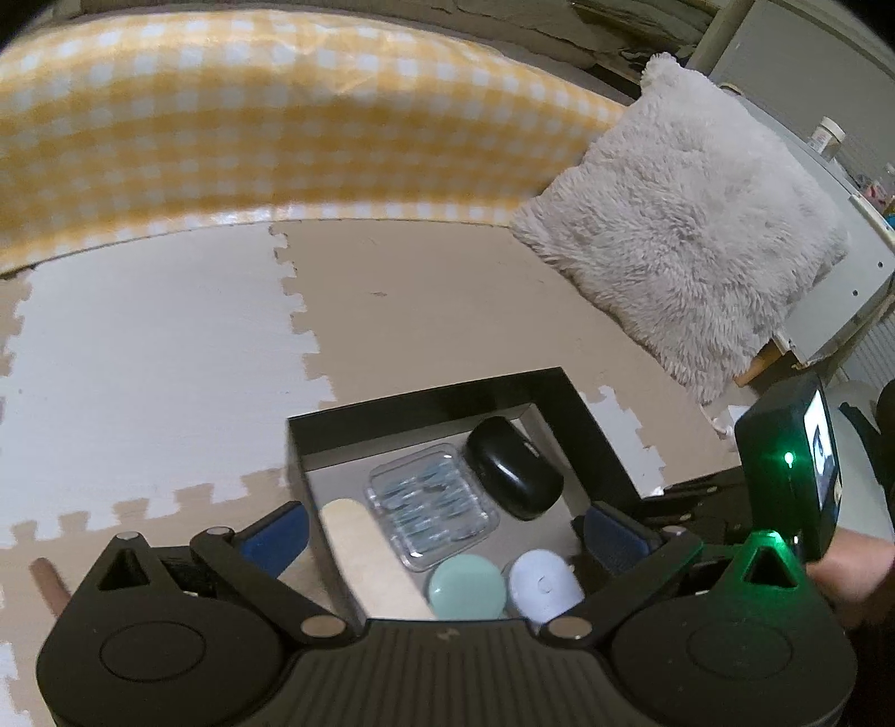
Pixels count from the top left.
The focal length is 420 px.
Q: In image coordinates, is the beige oval board located at [371, 569] located right or left of the fluffy cushion located at [688, 223]?
A) right
B) left
A: B
Q: Image-space vertical direction of the beige oval board located at [371, 569] relative to the fluffy cushion located at [688, 223]: up or down?
A) down
B) up
A: A
Q: Relative to the beige oval board located at [371, 569], how far left/right, up/down and forward/back is the black mouse located at [520, 480], using the camera's directions?
A) 4 inches to the left, 2 inches up, 2 inches forward
B) 4 inches to the left, 2 inches down, 2 inches forward
C) 4 inches to the right, 2 inches down, 2 inches forward
D) 4 inches to the right, 2 inches up, 2 inches forward
A: D
